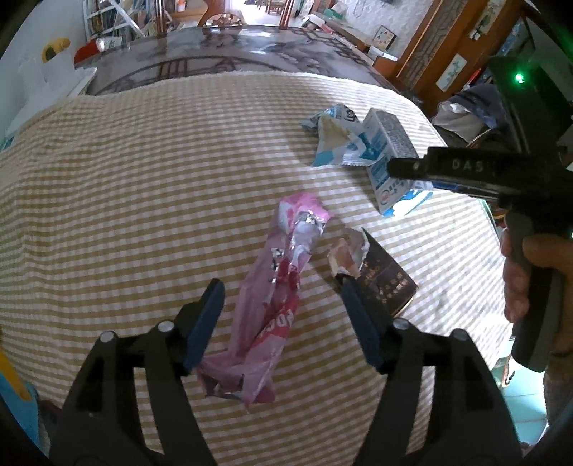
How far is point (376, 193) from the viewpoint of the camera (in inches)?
8.38

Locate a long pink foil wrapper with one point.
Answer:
[269, 305]

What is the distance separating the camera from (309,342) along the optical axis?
145 millimetres

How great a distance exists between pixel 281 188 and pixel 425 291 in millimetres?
178

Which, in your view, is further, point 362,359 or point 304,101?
point 304,101

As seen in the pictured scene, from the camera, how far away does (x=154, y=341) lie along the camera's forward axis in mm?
62

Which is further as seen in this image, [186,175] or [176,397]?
[186,175]

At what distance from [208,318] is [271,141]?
0.18 m

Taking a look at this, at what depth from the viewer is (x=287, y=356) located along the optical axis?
0.14m

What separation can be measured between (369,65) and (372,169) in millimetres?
426

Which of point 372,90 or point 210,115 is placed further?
point 372,90

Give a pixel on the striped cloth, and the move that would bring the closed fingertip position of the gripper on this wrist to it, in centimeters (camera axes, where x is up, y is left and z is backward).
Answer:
[143,179], offset (7.6, 13.0, -3.9)

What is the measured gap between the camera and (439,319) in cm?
17.4

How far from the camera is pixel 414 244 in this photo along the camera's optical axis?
0.20 m

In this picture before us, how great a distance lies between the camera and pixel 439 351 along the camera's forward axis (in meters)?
0.06

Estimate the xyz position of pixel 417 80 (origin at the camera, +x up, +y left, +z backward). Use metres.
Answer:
(1.580, -1.456, -1.698)

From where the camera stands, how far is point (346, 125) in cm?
20.9

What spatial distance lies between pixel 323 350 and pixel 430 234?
0.18 m

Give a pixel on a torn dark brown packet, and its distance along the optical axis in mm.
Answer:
(383,280), 159 mm

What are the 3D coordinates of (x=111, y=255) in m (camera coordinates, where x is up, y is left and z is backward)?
(-0.025, 0.140, -0.137)
